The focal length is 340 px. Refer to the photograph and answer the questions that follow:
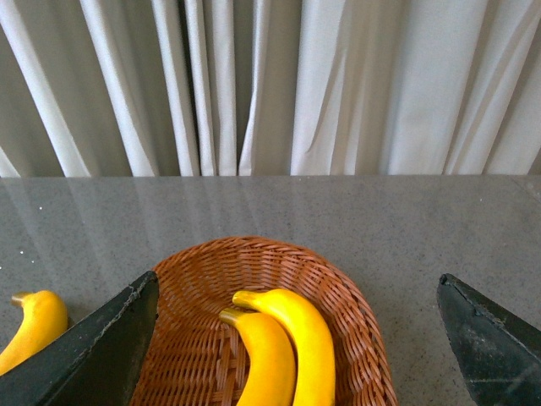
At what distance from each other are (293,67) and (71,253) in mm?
438

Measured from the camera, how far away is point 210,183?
0.622 metres

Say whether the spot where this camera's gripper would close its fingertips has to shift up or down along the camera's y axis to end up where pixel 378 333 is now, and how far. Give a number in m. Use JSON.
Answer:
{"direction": "down", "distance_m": 0.080}

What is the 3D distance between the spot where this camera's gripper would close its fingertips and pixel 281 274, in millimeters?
276

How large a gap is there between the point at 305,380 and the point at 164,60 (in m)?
0.492

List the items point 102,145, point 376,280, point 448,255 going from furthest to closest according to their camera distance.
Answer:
point 102,145
point 448,255
point 376,280

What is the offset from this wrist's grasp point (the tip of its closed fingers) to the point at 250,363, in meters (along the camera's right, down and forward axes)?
(-0.025, 0.110, 0.184)

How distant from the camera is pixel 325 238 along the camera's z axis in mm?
483

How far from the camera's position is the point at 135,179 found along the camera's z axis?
25.18 inches

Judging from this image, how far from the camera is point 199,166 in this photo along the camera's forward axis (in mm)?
648

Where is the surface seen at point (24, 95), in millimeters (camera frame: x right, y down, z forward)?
(-435, -197, 587)

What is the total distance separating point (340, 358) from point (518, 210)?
0.434m

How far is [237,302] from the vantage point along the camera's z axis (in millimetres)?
349

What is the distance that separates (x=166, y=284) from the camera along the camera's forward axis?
34.5cm

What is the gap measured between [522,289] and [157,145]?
2.009 ft

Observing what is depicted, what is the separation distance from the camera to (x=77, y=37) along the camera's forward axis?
0.549 metres

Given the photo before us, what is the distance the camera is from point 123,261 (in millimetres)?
451

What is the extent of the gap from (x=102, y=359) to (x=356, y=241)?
436mm

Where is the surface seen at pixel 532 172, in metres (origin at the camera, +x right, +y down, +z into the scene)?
(0.493, -0.064, 0.628)

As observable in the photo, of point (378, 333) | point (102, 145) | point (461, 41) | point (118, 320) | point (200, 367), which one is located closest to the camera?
point (118, 320)

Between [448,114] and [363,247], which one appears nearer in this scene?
[363,247]

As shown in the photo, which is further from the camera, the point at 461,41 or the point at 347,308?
the point at 461,41

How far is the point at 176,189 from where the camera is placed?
606 millimetres

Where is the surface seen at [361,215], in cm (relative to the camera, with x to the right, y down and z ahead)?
(14.3, 1.3, 53.0)

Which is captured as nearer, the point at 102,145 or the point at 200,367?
the point at 200,367

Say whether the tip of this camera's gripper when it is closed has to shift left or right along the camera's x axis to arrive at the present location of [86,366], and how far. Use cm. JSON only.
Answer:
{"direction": "left", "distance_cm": 4.4}

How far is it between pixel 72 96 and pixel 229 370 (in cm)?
54.2
